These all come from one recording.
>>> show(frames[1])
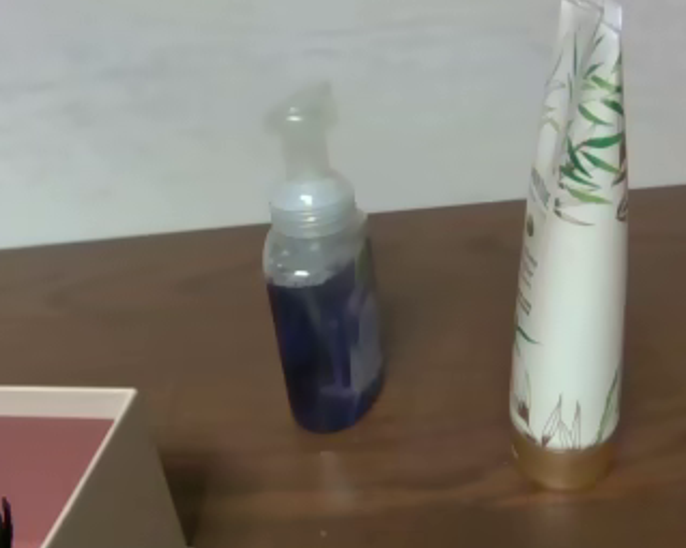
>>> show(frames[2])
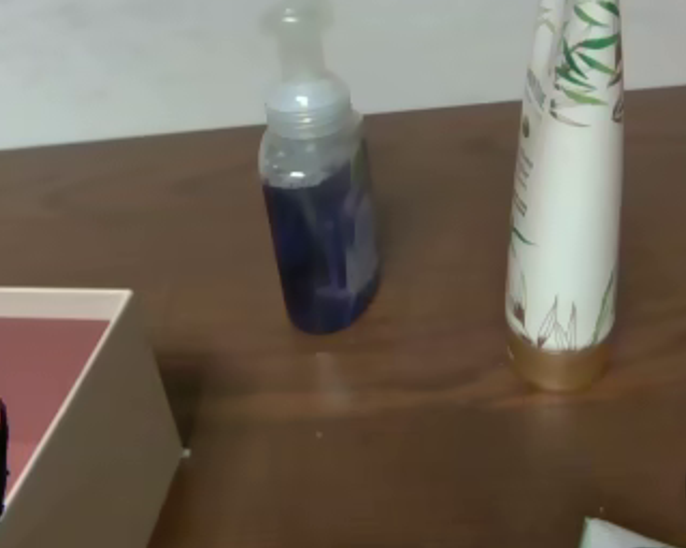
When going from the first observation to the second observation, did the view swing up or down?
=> down
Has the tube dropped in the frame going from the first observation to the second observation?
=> no
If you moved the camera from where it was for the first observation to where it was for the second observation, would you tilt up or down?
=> down
